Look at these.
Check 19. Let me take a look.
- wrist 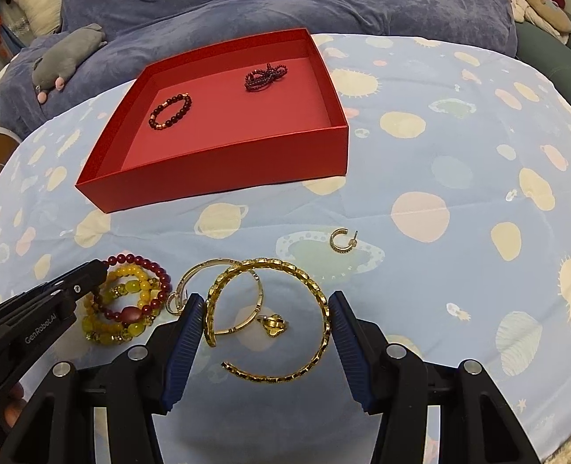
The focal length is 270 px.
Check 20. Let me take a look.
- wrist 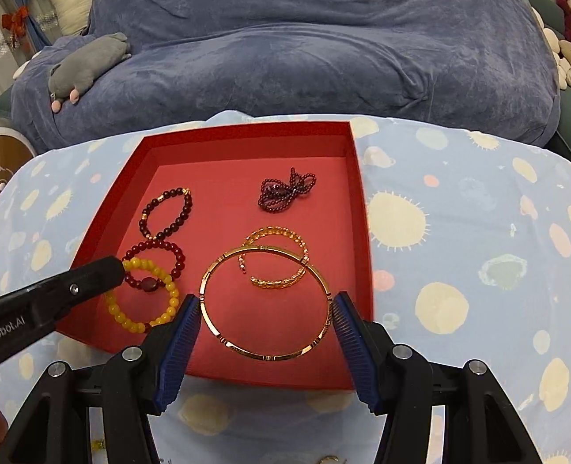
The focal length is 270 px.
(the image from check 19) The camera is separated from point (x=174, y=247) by 20.3 centimeters.
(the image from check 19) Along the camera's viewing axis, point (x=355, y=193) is 20.5 centimeters out.
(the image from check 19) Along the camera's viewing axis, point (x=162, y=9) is 84.6 centimeters out.
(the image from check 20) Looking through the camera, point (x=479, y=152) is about 28.8 centimeters away.
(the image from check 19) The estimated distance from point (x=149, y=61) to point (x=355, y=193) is 87.7 centimeters.
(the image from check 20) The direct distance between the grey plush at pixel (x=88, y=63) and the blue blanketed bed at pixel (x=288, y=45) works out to 79.2 centimeters.
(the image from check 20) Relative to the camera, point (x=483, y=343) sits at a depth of 16.3 centimeters.
